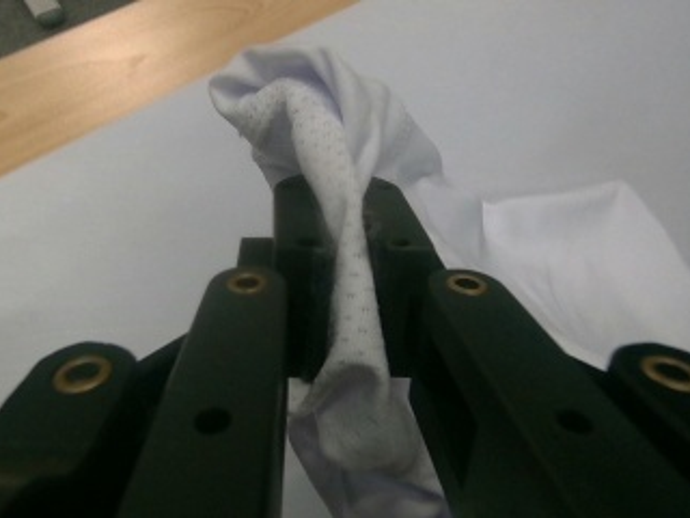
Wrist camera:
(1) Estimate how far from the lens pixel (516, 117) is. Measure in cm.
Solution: 24.8 cm.
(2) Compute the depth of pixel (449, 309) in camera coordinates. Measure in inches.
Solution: 3.0 in.
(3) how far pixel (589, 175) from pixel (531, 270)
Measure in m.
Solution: 0.067 m.
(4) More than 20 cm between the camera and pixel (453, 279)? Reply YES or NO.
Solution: NO.
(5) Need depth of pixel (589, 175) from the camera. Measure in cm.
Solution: 23.7 cm.
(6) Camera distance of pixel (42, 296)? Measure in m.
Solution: 0.180 m.
